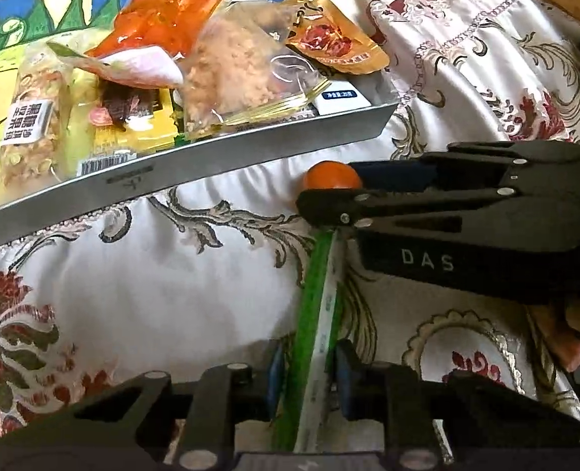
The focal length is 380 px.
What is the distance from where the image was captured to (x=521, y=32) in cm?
29.2

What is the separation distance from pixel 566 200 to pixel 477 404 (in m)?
0.088

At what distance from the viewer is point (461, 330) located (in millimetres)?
146

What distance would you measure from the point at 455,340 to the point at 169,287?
0.130 meters

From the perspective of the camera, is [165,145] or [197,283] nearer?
[197,283]

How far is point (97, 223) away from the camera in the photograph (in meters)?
0.176

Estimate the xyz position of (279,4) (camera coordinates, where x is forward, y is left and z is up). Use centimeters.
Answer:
(23.4, 1.0, 16.7)

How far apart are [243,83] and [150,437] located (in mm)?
182

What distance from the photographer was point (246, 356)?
0.514 ft

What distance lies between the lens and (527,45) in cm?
29.1

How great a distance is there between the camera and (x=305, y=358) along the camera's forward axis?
0.446 ft

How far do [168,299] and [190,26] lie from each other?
0.162m

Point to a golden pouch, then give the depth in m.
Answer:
(332, 44), 0.239 m

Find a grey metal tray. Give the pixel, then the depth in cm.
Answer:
[226,162], 20.0 cm

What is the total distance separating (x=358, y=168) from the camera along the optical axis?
20.8 cm

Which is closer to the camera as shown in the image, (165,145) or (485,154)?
(485,154)

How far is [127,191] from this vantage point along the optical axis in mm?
180

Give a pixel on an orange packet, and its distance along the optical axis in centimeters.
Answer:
(170, 18), 19.7 centimeters

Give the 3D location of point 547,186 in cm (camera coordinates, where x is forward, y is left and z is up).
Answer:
(12.4, -10.3, 2.2)

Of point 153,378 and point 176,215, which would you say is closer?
point 153,378
